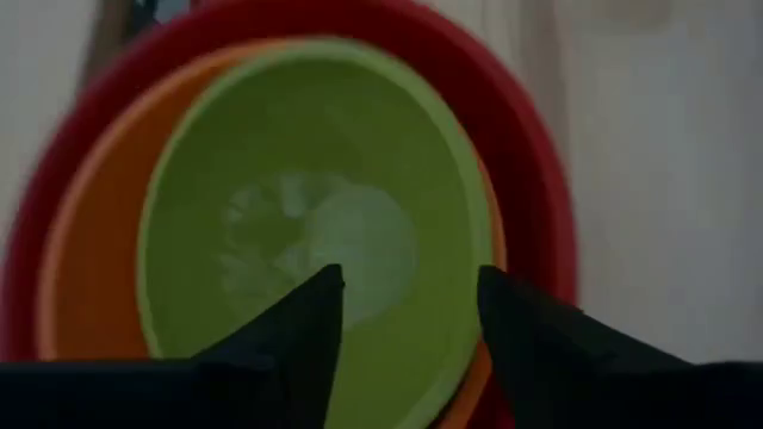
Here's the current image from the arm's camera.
The orange bowl near 95,238 lies to the gripper's left.
To bring the tool in line with the yellow-green bowl near 310,155, nudge it left.
In the gripper's forward direction, the gap from the tips to the orange bowl near 95,238 measures 4 inches.
